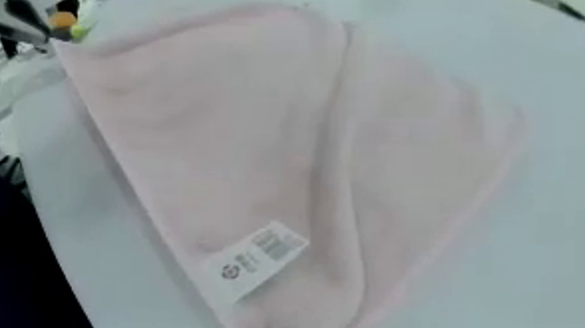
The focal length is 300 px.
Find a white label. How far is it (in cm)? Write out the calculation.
Position in the image: (241, 267)
Edge pixels: (210, 288), (292, 232)
Size in the image = √((292 - 210)² + (288 - 232)²) = 99 px
True size ≈ 6.4 cm
Depth = focal length · true size / size in the image = 300 · 6.4 / 99 = 19.4 cm
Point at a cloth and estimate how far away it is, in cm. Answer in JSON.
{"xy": [241, 118], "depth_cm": 25.4}
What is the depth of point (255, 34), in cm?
35.0
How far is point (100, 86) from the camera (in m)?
0.330
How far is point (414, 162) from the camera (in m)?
0.208
